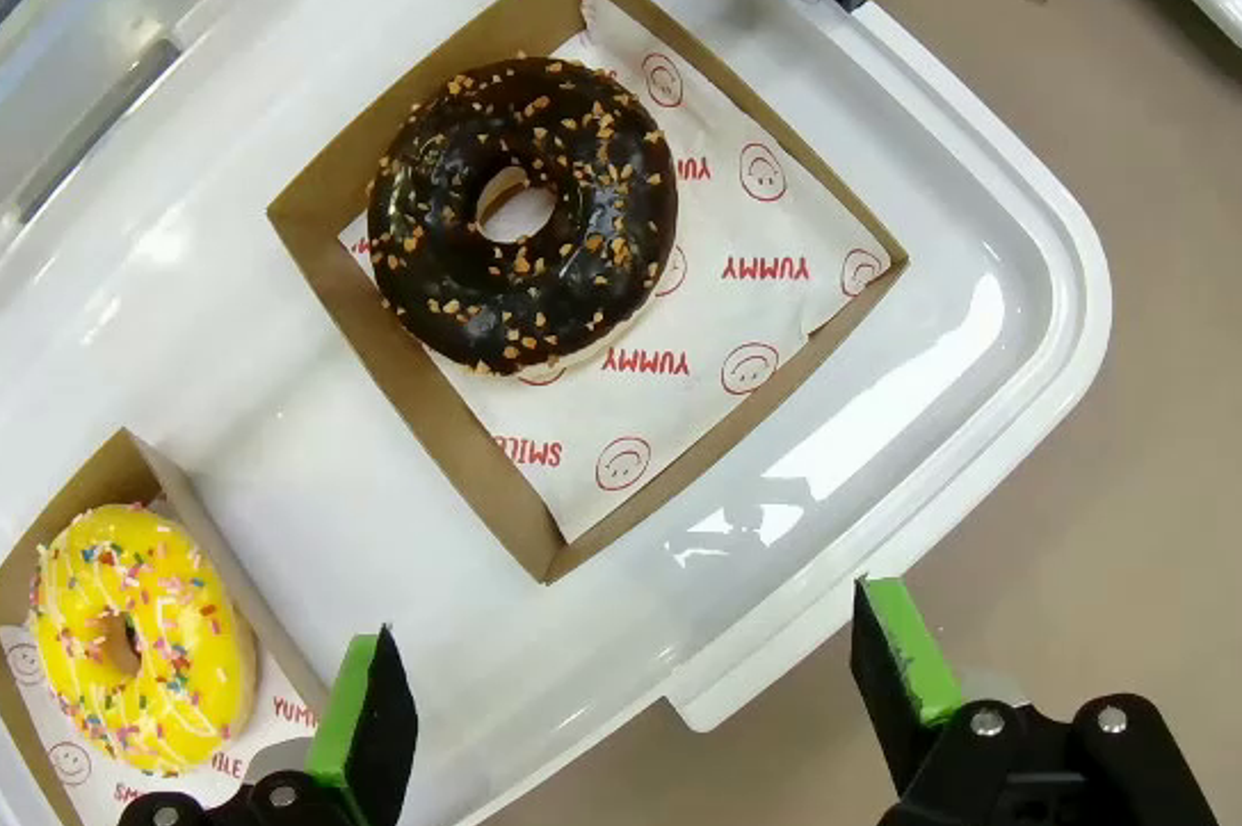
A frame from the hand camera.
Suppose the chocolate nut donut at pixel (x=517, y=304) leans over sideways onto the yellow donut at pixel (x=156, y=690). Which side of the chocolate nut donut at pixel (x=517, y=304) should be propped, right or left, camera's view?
Left

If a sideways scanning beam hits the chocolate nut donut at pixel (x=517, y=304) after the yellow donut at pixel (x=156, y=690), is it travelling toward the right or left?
Right

